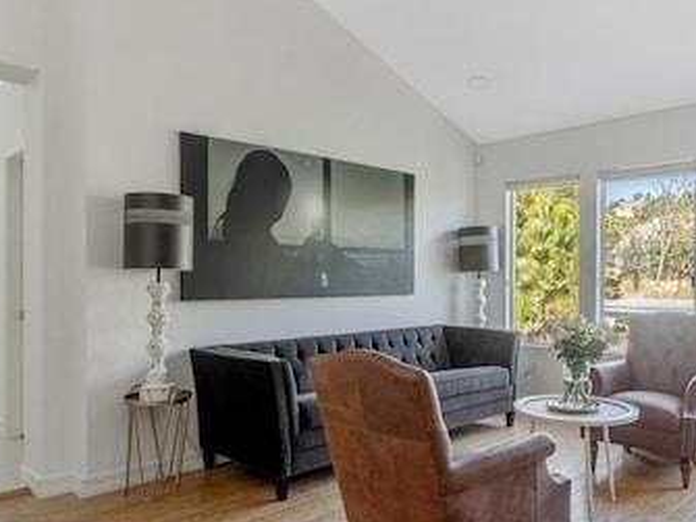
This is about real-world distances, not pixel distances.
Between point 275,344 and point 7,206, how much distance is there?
230cm

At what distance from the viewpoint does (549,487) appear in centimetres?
231

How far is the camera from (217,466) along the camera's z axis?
4.10 meters

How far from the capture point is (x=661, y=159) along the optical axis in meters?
4.70

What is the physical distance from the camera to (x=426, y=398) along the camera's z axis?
1.98 meters

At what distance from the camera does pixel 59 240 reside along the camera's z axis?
3.71 metres

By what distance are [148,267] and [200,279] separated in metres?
0.57

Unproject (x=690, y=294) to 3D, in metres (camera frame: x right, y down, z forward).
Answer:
(2.76, 0.27, 4.58)

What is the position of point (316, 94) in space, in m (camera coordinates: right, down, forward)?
(-0.22, -1.29, 4.82)

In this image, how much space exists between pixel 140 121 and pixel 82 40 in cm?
52

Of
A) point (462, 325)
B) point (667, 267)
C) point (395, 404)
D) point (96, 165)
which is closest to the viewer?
point (395, 404)

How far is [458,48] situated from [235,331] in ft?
8.93

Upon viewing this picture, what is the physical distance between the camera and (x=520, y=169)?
18.9ft

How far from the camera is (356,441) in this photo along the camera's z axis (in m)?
2.29

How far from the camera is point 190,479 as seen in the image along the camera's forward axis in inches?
153

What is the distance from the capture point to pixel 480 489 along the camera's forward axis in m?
2.08

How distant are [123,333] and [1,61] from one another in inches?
64.4

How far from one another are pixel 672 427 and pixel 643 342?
0.90m

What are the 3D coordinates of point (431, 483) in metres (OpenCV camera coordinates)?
(0.29, 0.75, 2.02)

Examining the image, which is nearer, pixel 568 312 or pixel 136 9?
pixel 136 9

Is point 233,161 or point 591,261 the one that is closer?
point 233,161

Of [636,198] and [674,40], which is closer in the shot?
[674,40]

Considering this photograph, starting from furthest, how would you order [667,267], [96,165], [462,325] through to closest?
[462,325], [667,267], [96,165]
